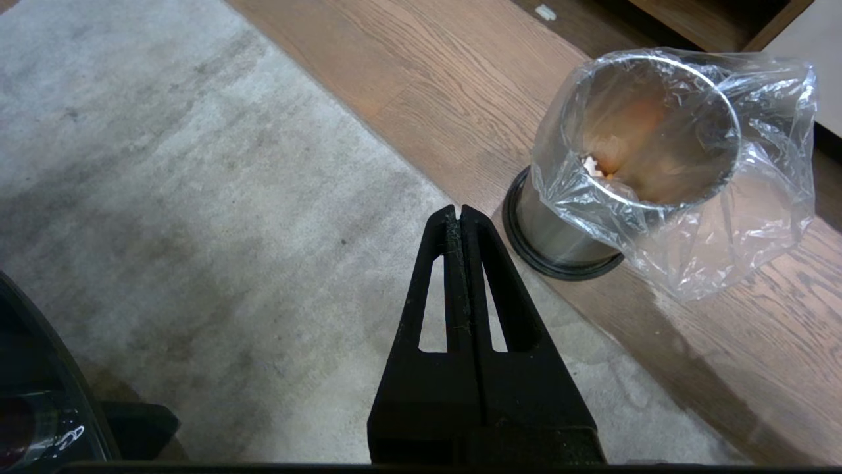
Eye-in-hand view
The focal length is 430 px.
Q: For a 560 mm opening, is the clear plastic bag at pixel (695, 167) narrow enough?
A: yes
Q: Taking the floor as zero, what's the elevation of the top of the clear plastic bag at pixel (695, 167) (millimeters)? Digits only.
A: 364
